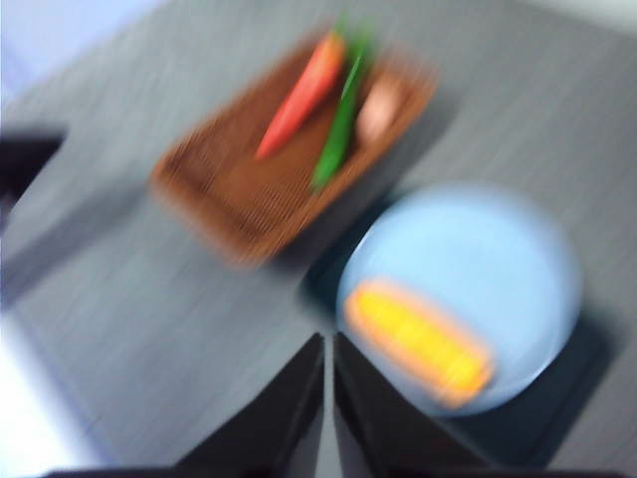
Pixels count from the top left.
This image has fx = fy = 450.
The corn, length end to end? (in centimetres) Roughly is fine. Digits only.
14

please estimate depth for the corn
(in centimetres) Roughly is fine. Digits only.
38

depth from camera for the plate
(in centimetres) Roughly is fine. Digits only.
46

